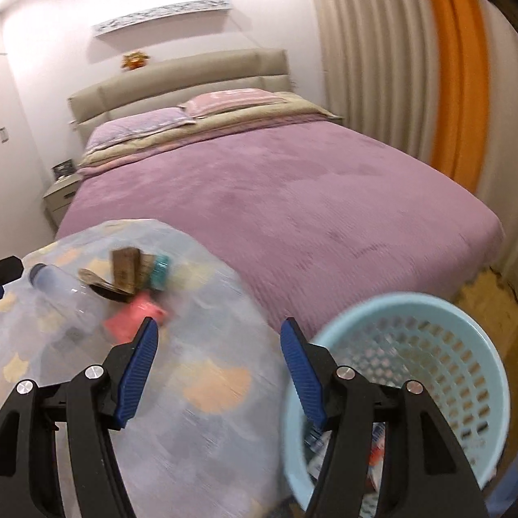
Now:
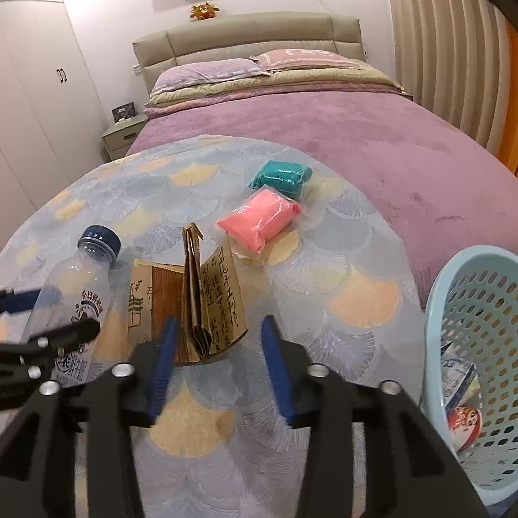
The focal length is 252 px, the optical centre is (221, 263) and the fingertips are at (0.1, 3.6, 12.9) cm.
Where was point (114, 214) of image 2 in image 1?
[38, 310]
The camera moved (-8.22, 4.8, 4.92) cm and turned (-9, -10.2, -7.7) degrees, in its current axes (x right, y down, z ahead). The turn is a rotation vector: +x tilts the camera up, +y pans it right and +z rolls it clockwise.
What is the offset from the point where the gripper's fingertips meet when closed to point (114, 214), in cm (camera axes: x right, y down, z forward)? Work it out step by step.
Match in image 1: (38, 310)
Lens distortion: too large to triangulate
Depth ~ 28.7 cm
Right of the camera ~ -13.2 cm
Down from the camera ~ -6.0 cm
Offset = (right, down, depth) - fingertips = (-13.2, -6.0, 28.7) - (0.1, 3.6, 12.9) = (-13.3, -9.6, 15.8) cm
Between the fingers? no
